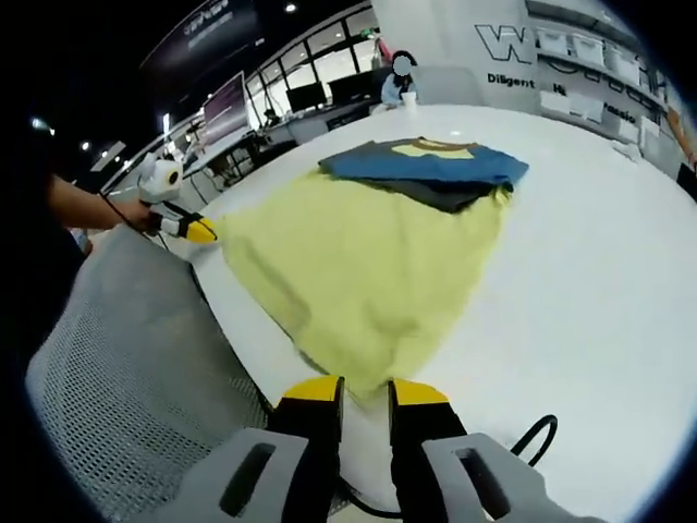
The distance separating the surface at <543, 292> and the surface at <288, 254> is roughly 0.239 m.
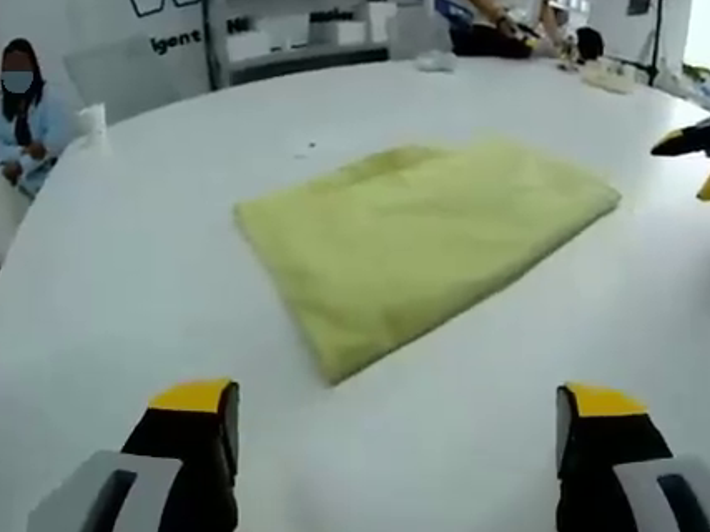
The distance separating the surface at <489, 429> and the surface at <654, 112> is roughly 1.138 m.
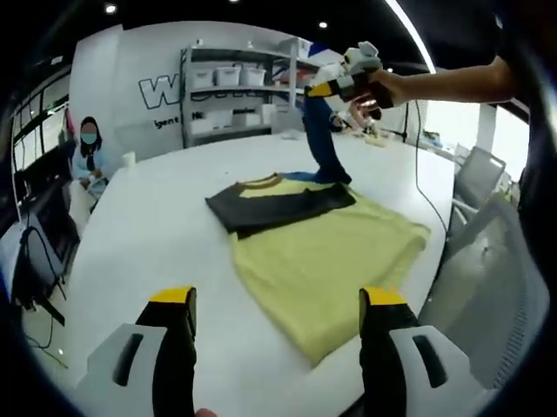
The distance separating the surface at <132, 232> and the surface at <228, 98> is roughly 2.768 m.
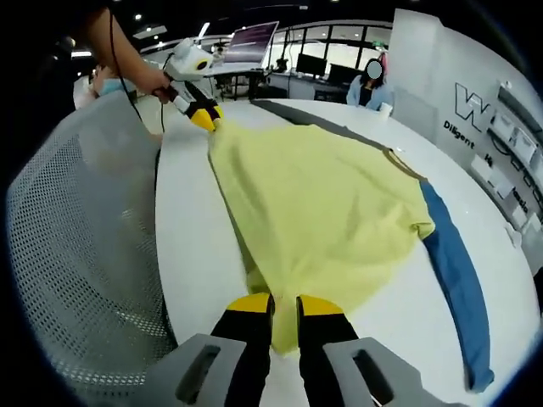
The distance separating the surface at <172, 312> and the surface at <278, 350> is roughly 0.087 m.
